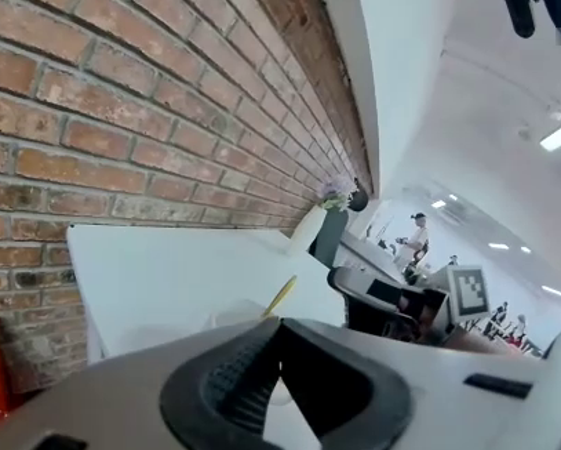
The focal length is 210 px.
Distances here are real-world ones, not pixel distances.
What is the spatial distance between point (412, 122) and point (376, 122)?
1370 mm

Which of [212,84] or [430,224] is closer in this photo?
[212,84]

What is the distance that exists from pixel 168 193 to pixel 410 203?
5.281 metres

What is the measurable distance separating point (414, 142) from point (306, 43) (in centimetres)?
313.0

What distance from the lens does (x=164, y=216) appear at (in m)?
0.458

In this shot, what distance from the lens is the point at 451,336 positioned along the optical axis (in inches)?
6.71

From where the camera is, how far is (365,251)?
196.0cm

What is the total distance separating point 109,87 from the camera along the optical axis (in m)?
0.226

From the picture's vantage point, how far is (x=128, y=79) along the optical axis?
24.1 cm

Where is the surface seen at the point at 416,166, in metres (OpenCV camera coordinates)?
(2.073, -0.874, 2.760)

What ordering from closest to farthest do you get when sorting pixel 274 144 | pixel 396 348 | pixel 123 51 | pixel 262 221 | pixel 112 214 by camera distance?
1. pixel 396 348
2. pixel 123 51
3. pixel 112 214
4. pixel 274 144
5. pixel 262 221

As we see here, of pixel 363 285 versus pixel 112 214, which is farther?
pixel 112 214

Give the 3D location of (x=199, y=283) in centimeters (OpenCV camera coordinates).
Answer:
(-15.8, 11.5, 38.5)

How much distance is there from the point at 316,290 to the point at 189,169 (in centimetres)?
50.2

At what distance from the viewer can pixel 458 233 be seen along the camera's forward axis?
4.356 m

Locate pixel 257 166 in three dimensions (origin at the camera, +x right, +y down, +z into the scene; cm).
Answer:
(-7.2, -18.0, 62.1)

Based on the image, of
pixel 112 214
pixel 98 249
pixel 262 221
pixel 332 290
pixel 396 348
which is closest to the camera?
pixel 396 348

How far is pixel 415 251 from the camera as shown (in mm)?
3113

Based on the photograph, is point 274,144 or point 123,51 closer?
point 123,51

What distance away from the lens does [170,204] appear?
452 mm

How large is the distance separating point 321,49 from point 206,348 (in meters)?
0.745

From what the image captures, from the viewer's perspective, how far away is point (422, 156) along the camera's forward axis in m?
2.716

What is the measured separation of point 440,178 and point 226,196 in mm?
3293
